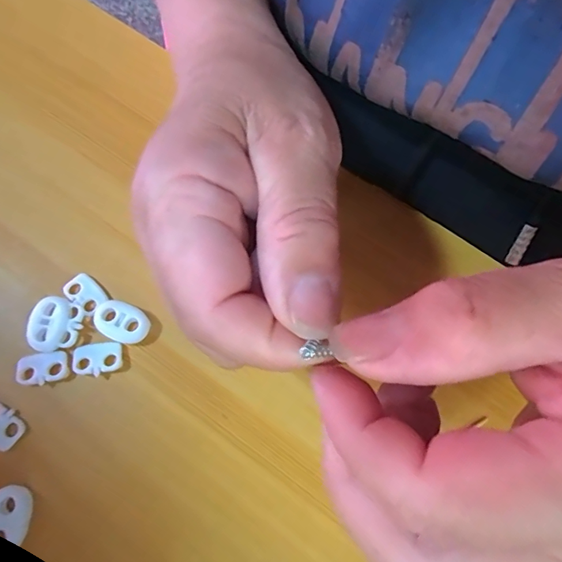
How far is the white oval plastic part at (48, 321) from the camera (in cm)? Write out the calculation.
Endpoints: (48, 296), (48, 352)
Actual size ~ 2.2 cm
Size in the image = 352 - 296 = 56 px
Focal length ~ 440 px
Depth = focal length * actual size / size in the image = 440 * 2.2 / 56 = 17.3 cm
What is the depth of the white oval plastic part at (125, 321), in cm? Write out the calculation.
Endpoints: (93, 311), (149, 333)
Actual size ~ 2.4 cm
Size in the image = sqrt((149 - 93)**2 + (333 - 311)**2) = 60 px
Depth = focal length * actual size / size in the image = 440 * 2.4 / 60 = 17.6 cm
